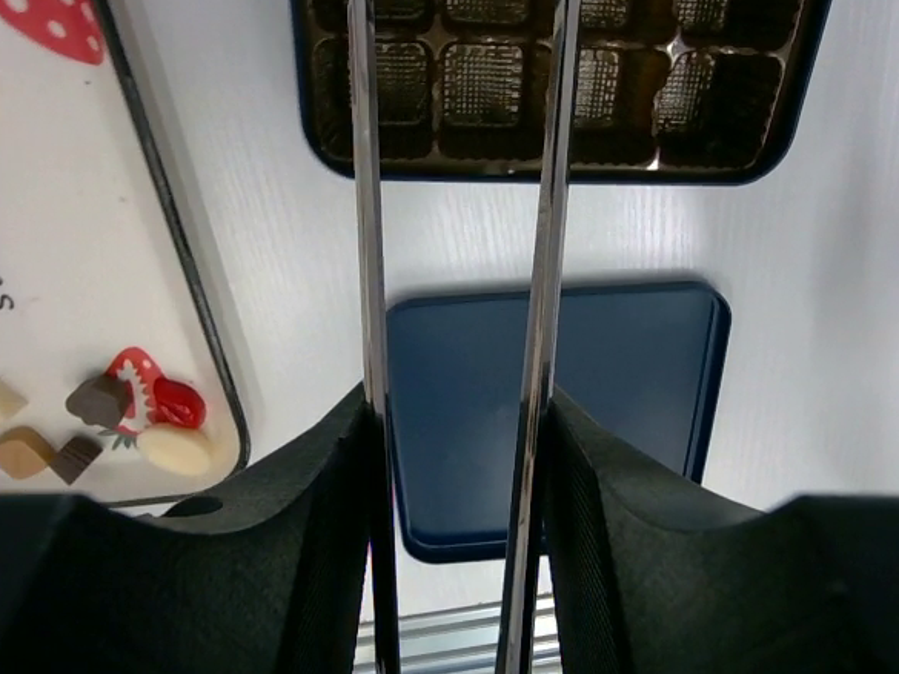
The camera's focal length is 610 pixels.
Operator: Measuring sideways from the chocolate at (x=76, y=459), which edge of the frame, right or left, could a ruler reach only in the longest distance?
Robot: right
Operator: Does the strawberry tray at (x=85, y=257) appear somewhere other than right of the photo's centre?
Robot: yes
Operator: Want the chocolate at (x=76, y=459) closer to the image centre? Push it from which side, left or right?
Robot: left
